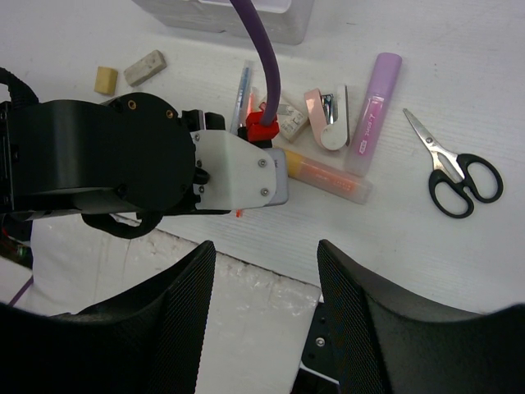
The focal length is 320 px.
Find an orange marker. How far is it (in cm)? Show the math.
Pixel: (328, 176)
Opposite edges: (320, 188), (328, 166)
Size in pixels = sqrt((328 - 320)^2 + (188 - 166)^2) = 23 px
Physical size ≈ 2.4 cm
Depth = focal length * physical size / size in pixels = 320 * 2.4 / 23 = 33.4 cm
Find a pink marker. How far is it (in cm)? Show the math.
Pixel: (374, 115)
Opposite edges: (353, 174), (392, 53)
Size in pixels = sqrt((392 - 353)^2 + (174 - 53)^2) = 127 px
Physical size ≈ 11.8 cm
Depth = focal length * physical size / size in pixels = 320 * 11.8 / 127 = 29.7 cm
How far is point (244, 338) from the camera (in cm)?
36.3
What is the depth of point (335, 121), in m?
0.309
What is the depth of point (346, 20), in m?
0.326
